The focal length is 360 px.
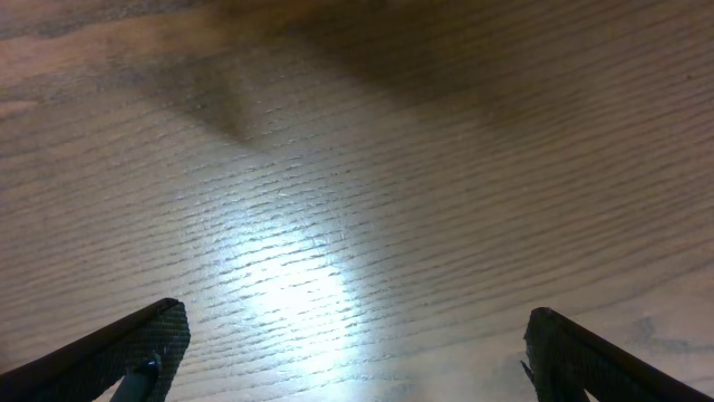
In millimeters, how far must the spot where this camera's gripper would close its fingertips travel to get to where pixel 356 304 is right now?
81

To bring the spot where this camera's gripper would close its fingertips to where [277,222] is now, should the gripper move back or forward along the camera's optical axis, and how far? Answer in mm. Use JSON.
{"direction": "forward", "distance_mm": 63}

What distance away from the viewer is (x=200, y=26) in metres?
0.131

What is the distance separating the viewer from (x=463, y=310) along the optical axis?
181mm

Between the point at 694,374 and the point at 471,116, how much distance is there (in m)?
0.210

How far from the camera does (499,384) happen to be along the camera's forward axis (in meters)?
0.199

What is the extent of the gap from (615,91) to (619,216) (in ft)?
0.195

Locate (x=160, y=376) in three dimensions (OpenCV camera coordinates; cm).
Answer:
(-4.7, 4.3, 8.7)

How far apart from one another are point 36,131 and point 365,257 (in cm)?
14.0

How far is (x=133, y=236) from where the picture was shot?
154mm

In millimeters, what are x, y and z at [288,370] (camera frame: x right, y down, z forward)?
(-33, 87, 184)

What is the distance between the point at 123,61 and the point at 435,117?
0.121m

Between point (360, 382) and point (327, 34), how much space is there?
0.168 metres

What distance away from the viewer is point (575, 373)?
7.5cm

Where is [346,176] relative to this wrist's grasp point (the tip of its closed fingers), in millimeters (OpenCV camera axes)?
(-3, -44, 59)

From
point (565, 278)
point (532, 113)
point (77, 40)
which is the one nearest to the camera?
point (77, 40)

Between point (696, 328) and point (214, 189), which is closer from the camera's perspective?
point (214, 189)

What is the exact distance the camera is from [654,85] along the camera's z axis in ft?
0.497

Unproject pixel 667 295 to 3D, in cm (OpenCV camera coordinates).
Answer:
(16.5, 5.0, 18.9)

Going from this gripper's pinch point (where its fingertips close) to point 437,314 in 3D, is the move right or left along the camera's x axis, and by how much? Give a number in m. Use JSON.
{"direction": "right", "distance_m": 0.042}

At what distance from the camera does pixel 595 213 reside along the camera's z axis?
169mm

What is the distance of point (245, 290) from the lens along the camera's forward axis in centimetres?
16.7

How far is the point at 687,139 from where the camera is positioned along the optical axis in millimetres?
161

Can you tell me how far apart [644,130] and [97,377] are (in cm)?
20.8

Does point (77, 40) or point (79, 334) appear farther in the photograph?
point (79, 334)

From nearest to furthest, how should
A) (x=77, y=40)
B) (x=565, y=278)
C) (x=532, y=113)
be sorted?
1. (x=77, y=40)
2. (x=532, y=113)
3. (x=565, y=278)

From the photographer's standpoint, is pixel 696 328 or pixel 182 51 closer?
pixel 182 51
